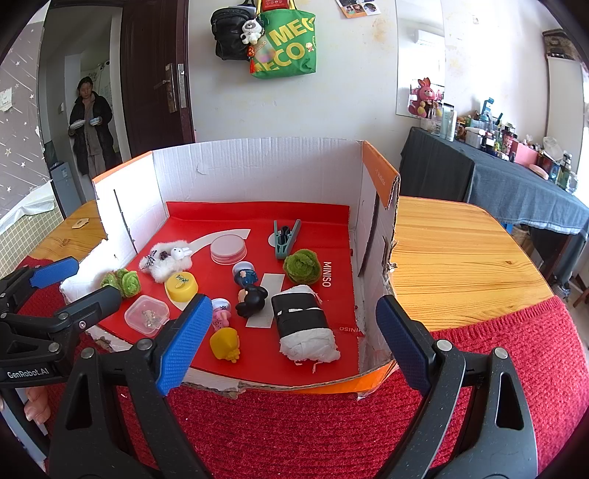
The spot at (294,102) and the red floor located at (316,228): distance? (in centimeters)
~109.5 cm

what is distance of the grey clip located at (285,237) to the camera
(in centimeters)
~24.7 cm

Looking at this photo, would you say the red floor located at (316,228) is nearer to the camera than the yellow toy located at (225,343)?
no

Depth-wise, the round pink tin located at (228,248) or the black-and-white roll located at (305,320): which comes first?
the black-and-white roll

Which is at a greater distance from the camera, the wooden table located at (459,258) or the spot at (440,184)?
the spot at (440,184)

